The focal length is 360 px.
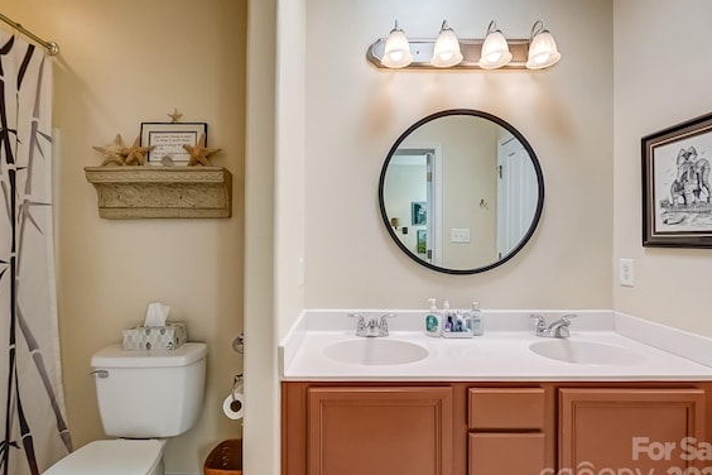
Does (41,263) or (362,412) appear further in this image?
(41,263)

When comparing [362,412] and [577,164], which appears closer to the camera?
[362,412]

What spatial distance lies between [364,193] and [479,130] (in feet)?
2.13

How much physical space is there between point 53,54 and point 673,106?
8.90ft

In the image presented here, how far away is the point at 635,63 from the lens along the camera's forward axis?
5.34 ft

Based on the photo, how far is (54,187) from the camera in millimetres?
1722

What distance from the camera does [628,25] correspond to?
5.52 feet

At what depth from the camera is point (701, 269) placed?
1.32 metres

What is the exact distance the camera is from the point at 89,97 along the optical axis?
1743mm

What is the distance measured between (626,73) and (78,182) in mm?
2632

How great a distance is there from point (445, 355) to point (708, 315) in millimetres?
941

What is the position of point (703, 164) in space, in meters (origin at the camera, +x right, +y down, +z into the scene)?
(1.25, -0.26, 1.29)

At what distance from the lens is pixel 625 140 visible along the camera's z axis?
1.70 meters

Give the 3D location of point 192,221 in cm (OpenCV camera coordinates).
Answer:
(-78, -7, 174)

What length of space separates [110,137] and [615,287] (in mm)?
2553

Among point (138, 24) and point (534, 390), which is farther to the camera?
point (138, 24)

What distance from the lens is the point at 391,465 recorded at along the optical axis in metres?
1.21

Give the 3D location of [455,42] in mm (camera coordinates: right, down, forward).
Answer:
(449, -881, 1645)

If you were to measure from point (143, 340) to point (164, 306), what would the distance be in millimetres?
173

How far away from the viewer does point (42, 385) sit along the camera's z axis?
158cm

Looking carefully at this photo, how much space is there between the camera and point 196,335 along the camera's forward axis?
1.73 metres
